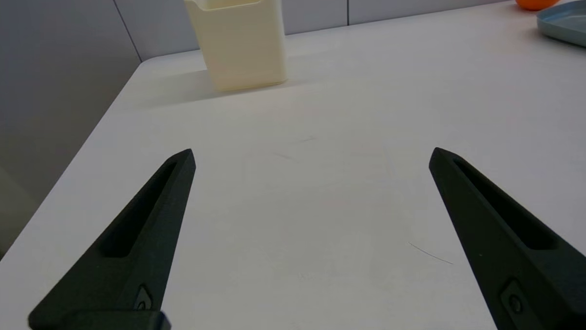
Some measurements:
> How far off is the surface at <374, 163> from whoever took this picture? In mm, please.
295 mm
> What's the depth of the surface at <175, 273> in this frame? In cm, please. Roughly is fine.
23 cm
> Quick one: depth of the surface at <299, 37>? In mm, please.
576 mm
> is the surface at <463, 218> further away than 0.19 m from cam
no
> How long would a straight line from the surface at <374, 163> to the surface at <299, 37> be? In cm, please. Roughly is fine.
37 cm
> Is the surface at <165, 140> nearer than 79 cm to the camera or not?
yes
